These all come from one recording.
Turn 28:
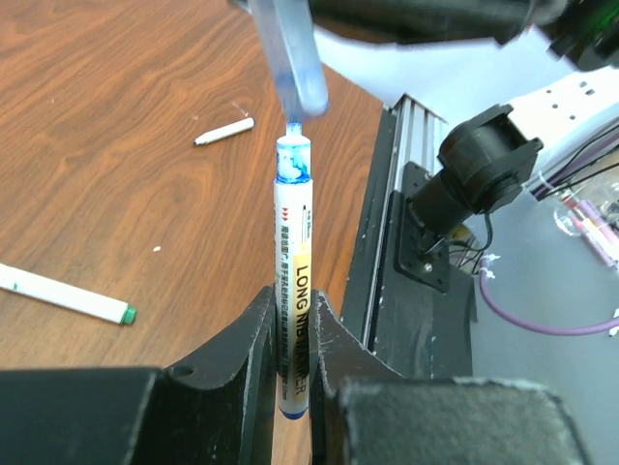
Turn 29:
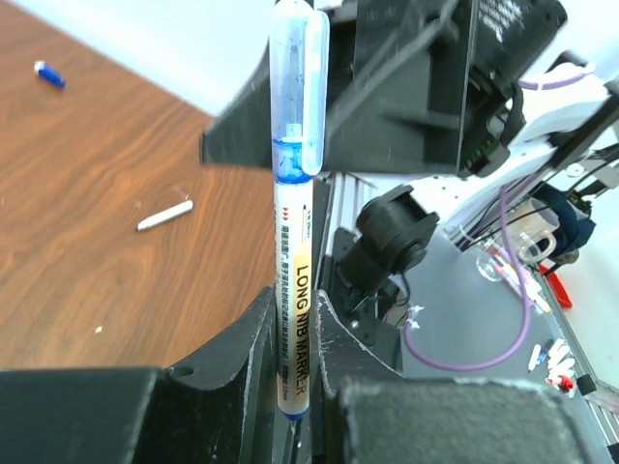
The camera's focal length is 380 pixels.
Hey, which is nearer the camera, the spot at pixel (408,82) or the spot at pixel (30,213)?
the spot at pixel (408,82)

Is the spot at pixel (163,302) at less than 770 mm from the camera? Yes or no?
yes

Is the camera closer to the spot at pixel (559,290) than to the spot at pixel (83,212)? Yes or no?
no

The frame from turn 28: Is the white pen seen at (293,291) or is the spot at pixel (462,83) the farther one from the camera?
the spot at pixel (462,83)

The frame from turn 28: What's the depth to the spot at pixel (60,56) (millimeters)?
344 mm

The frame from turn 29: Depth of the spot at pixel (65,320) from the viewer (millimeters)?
309 mm

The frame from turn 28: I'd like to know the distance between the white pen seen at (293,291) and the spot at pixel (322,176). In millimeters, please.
330 mm

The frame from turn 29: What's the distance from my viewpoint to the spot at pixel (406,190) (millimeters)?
448 mm

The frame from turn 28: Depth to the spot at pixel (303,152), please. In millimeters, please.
102 mm

